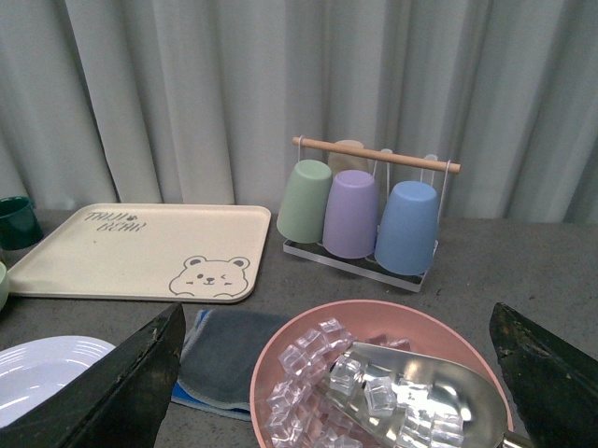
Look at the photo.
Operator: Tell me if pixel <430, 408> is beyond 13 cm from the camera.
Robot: Yes.
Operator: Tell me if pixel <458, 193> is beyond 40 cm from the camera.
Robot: Yes.
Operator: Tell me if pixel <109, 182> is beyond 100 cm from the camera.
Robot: No.
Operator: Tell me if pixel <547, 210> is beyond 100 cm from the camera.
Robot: No.
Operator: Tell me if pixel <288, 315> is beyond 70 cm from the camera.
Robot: No.
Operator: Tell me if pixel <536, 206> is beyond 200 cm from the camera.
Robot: No.
